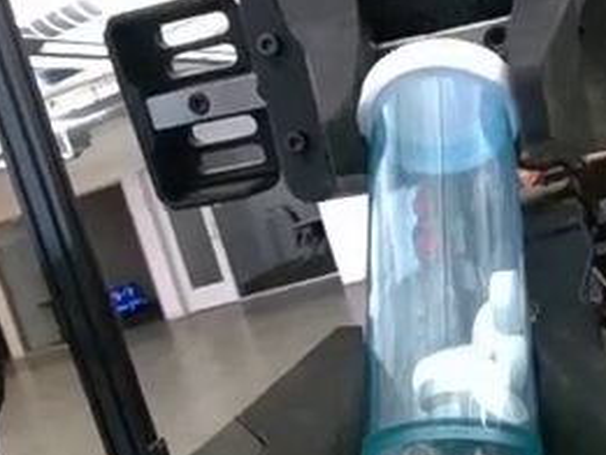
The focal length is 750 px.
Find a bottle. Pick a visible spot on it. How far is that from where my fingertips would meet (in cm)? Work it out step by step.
Where the fingertips would meet: at (438, 352), depth ≈ 10.9 cm
Bottle: at (451, 398), depth ≈ 8.9 cm
Forward = object depth - fingertip depth = 8.9 - 10.9 = -2.0 cm
Right of the fingertips ≈ 0.0 cm
Down from the fingertips ≈ 0.2 cm
Total distance = √(forward² + right² + down²) = √((-2.0)² + 0.0² + 0.2²) = 2.0 cm
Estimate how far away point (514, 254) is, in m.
0.105
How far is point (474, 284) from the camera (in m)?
0.099
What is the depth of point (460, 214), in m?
0.105
